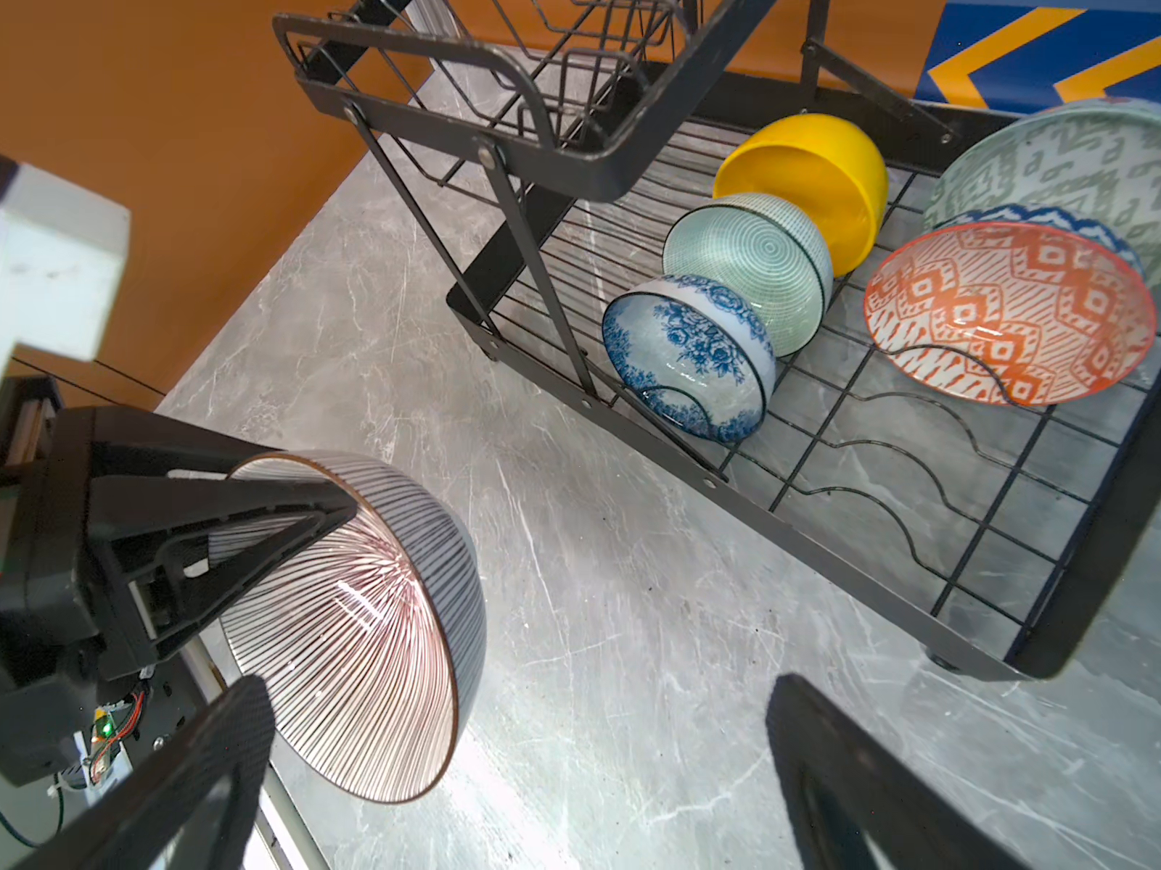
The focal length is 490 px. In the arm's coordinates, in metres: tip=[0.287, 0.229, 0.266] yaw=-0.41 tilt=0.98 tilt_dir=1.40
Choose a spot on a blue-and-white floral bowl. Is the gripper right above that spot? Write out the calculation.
Blue-and-white floral bowl: at (686, 339)
Where the gripper would land: (659, 687)
Offset right in the image: about 0.051 m
Offset up in the image: about 0.210 m
Image right, in the arm's axes = (cos(yaw), sin(yaw)) = (cos(-0.41), sin(-0.41)) = (0.917, -0.399)
Image up, in the arm's axes = (-sin(yaw), cos(yaw)) = (0.399, 0.917)
Move = offset right * image right + offset up * image up = 0.051 * (0.917, -0.399) + 0.210 * (0.399, 0.917) = (0.131, 0.172) m
New position = tip + move = (0.287, 0.229) + (0.131, 0.172) = (0.418, 0.401) m
Distance to move = sqrt(0.131^2 + 0.172^2) = 0.216 m
Lined up (within 0.02 m)? 0.216 >= 0.02, so no
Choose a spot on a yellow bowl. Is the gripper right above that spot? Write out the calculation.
Yellow bowl: at (841, 197)
Where the gripper would land: (659, 687)
Offset right in the image: about 0.161 m
Offset up in the image: about 0.269 m
Image right, in the arm's axes = (cos(yaw), sin(yaw)) = (cos(-0.41), sin(-0.41)) = (0.917, -0.399)
Image up, in the arm's axes = (-sin(yaw), cos(yaw)) = (0.399, 0.917)
Move = offset right * image right + offset up * image up = 0.161 * (0.917, -0.399) + 0.269 * (0.399, 0.917) = (0.255, 0.182) m
New position = tip + move = (0.287, 0.229) + (0.255, 0.182) = (0.542, 0.411) m
Distance to move = sqrt(0.255^2 + 0.182^2) = 0.313 m
Lined up (within 0.02 m)? 0.313 >= 0.02, so no
